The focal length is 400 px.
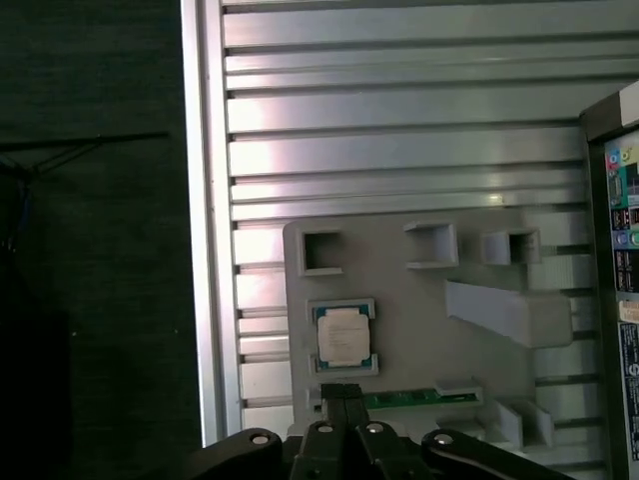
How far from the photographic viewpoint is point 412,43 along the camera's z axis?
0.367 m

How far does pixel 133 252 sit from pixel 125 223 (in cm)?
9.1

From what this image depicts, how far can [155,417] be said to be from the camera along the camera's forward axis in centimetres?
116.2

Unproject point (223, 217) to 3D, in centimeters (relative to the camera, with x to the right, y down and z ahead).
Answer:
(-8.5, -2.4, 35.7)

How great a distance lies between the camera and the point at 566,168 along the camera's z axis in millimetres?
368

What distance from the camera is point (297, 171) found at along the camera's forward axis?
36.0 centimetres

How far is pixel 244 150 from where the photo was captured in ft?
1.181

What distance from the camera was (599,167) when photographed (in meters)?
0.348

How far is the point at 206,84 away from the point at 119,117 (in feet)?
3.313

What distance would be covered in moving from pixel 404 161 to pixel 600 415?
29.4 cm

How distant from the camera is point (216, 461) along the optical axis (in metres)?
0.094

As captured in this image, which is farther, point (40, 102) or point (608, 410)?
point (40, 102)

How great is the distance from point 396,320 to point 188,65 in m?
0.299

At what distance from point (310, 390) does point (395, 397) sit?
0.242ft

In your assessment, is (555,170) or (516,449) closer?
(516,449)

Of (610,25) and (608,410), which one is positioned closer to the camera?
(608,410)

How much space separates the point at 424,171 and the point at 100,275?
1117 mm

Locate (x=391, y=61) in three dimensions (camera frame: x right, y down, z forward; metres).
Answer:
(0.069, -0.169, 0.366)

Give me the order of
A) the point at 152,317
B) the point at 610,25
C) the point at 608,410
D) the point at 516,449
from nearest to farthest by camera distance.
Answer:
the point at 516,449, the point at 608,410, the point at 610,25, the point at 152,317

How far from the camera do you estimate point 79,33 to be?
1.212 meters

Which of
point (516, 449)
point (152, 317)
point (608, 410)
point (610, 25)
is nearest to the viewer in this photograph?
point (516, 449)

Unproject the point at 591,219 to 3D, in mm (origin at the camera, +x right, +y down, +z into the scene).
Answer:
(245, -22, 350)

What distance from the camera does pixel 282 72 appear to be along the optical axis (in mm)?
365
